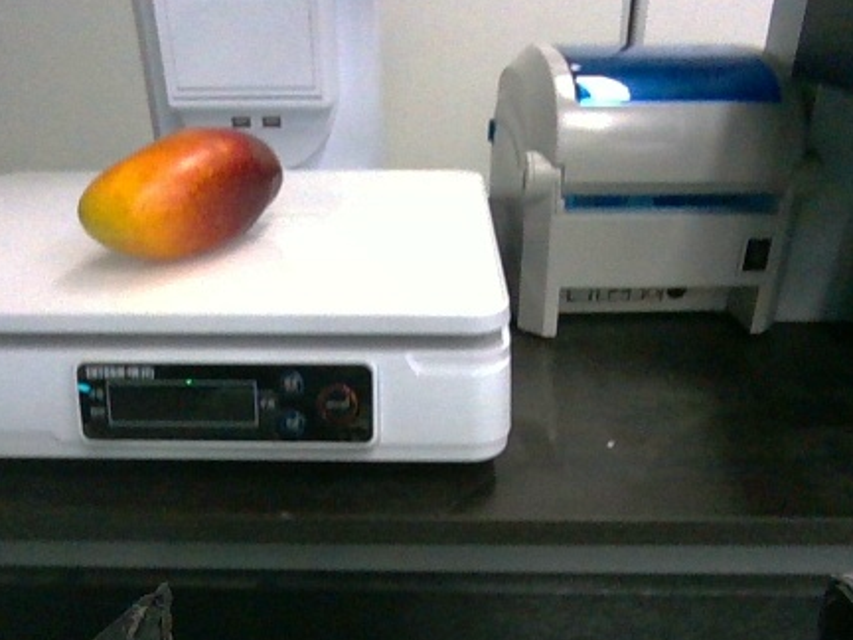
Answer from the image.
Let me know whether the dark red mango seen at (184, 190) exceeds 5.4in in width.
No.
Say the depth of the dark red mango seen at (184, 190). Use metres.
Its depth is about 0.380m.
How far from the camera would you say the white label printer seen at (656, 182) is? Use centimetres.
I'd estimate 48.8cm.
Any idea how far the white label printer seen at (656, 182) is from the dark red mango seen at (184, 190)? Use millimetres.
Straight line: 284mm.
